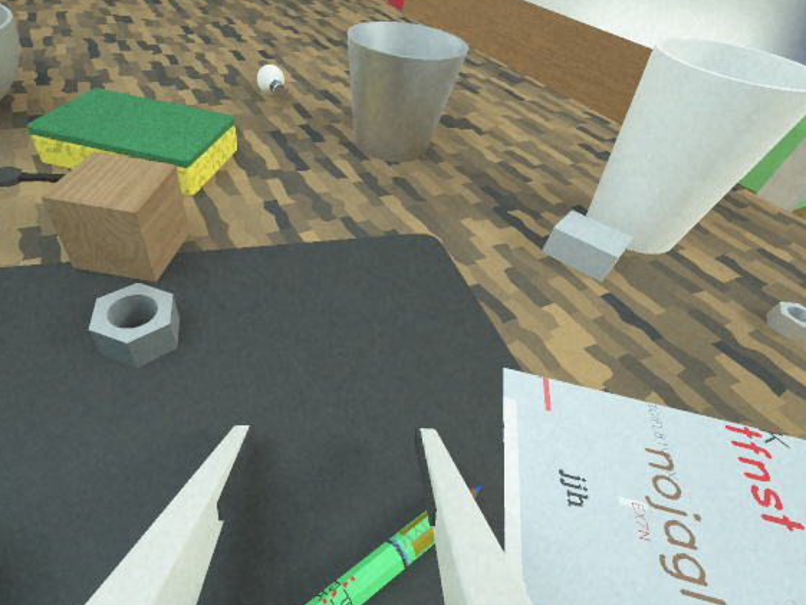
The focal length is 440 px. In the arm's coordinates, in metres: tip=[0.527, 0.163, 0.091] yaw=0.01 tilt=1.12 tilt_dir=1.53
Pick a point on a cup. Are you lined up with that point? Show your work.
Cup: at (694, 135)
Where the gripper would land if it went straight down: (332, 449)
Error right in the picture ≈ 0.177 m
Error up in the picture ≈ 0.152 m
Picture right, in the arm's axes = (cos(yaw), sin(yaw)) = (cos(0.01), sin(0.01)) = (1.000, 0.010)
Picture up, in the arm's axes = (-sin(yaw), cos(yaw)) = (-0.010, 1.000)
Move = error right × picture right + error up × picture up = 0.177 × (1.000, 0.010) + 0.152 × (-0.010, 1.000) = (0.175, 0.154) m
Goal = tip + move = (0.527, 0.163) + (0.175, 0.154) = (0.702, 0.317) m
Distance to move = √(0.175² + 0.154²) = 0.233 m
Lined up (within 0.02 m)? 0.233 ≥ 0.02, so no
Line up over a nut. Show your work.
Nut: at (128, 313)
Where the gripper would land if it went straight down: (332, 449)
Error right in the picture ≈ -0.098 m
Error up in the picture ≈ 0.057 m
Picture right, in the arm's axes = (cos(yaw), sin(yaw)) = (cos(0.01), sin(0.01)) = (1.000, 0.010)
Picture up, in the arm's axes = (-sin(yaw), cos(yaw)) = (-0.010, 1.000)
Move = error right × picture right + error up × picture up = -0.098 × (1.000, 0.010) + 0.057 × (-0.010, 1.000) = (-0.099, 0.056) m
Goal = tip + move = (0.527, 0.163) + (-0.099, 0.056) = (0.428, 0.219) m
Distance to move = √((-0.099)² + 0.056²) = 0.114 m
Lined up before moving (within 0.02 m)? 0.114 ≥ 0.02, so no
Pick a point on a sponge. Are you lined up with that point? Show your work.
Sponge: at (137, 134)
Where the gripper would land if it went straight down: (332, 449)
Error right in the picture ≈ -0.138 m
Error up in the picture ≈ 0.194 m
Picture right, in the arm's axes = (cos(yaw), sin(yaw)) = (cos(0.01), sin(0.01)) = (1.000, 0.010)
Picture up, in the arm's axes = (-sin(yaw), cos(yaw)) = (-0.010, 1.000)
Move = error right × picture right + error up × picture up = -0.138 × (1.000, 0.010) + 0.194 × (-0.010, 1.000) = (-0.140, 0.193) m
Goal = tip + move = (0.527, 0.163) + (-0.140, 0.193) = (0.387, 0.356) m
Distance to move = √((-0.140)² + 0.193²) = 0.238 m
Lined up (within 0.02 m)? 0.238 ≥ 0.02, so no
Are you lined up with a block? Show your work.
Block: at (119, 216)
Where the gripper would land if it went straight down: (332, 449)
Error right in the picture ≈ -0.104 m
Error up in the picture ≈ 0.086 m
Picture right, in the arm's axes = (cos(yaw), sin(yaw)) = (cos(0.01), sin(0.01)) = (1.000, 0.010)
Picture up, in the arm's axes = (-sin(yaw), cos(yaw)) = (-0.010, 1.000)
Move = error right × picture right + error up × picture up = -0.104 × (1.000, 0.010) + 0.086 × (-0.010, 1.000) = (-0.105, 0.085) m
Goal = tip + move = (0.527, 0.163) + (-0.105, 0.085) = (0.422, 0.248) m
Distance to move = √((-0.105)² + 0.085²) = 0.135 m
Lined up (within 0.02 m)? 0.135 ≥ 0.02, so no
